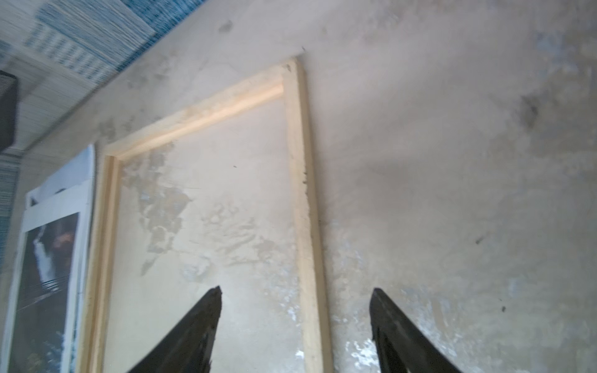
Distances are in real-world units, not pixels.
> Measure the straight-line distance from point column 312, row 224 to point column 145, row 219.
242 mm
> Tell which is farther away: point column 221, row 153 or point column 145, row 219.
Point column 145, row 219
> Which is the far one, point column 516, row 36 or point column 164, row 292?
Point column 164, row 292
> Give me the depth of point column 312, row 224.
176 mm
